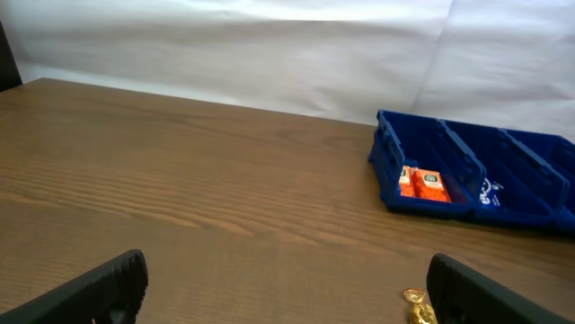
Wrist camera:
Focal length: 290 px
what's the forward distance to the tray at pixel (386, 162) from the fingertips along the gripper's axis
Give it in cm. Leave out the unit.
28.8
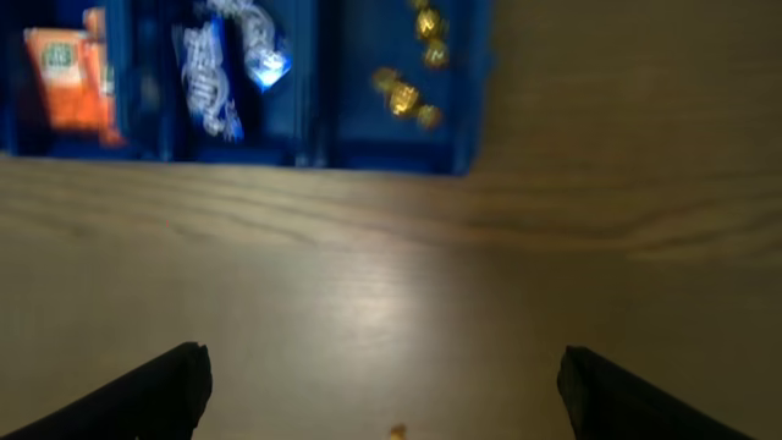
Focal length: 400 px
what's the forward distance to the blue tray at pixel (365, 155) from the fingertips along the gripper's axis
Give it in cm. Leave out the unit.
20.3
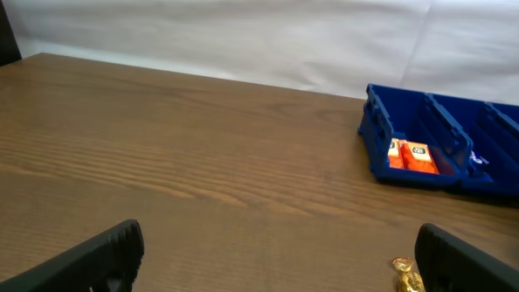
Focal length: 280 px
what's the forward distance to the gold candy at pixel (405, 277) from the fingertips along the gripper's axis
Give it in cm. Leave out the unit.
10.8
